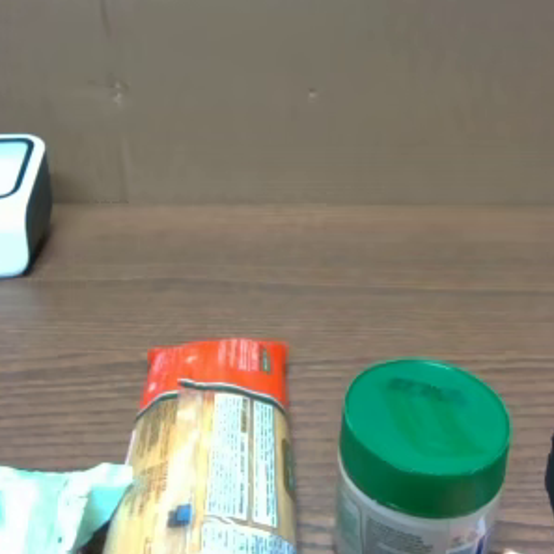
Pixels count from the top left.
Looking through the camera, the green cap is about 23 centimeters away.
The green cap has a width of 6 centimeters.
